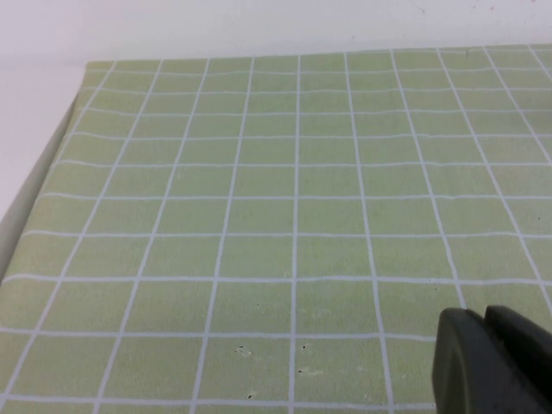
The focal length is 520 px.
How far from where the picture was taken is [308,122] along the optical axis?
0.464 m

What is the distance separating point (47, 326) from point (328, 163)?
0.765ft

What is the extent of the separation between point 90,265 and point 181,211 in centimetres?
7.4

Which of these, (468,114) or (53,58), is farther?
(53,58)

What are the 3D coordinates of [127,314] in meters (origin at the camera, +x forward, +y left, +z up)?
(0.318, 0.089, -0.061)

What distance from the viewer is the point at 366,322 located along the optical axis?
30.3 cm

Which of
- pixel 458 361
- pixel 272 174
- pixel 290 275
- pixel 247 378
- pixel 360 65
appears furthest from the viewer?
pixel 360 65

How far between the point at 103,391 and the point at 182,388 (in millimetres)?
42

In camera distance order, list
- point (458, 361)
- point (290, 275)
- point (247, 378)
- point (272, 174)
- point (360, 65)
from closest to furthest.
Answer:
point (458, 361)
point (247, 378)
point (290, 275)
point (272, 174)
point (360, 65)

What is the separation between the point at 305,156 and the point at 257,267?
12.5cm

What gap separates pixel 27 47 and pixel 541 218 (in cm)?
53.6

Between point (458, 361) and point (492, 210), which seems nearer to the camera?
point (458, 361)

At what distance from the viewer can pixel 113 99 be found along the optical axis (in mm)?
515

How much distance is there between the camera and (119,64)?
0.571 meters

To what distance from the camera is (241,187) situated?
40.2 centimetres

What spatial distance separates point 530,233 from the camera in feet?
1.136

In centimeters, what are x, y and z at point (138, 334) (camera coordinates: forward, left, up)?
(30.7, 7.9, -7.1)

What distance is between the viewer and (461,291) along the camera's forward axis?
0.315 m

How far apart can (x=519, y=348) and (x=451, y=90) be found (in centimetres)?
43.1

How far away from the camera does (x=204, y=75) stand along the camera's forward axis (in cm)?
54.1

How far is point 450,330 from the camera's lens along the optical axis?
0.102 m

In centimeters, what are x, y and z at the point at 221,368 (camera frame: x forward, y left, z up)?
(28.6, 2.8, -8.5)
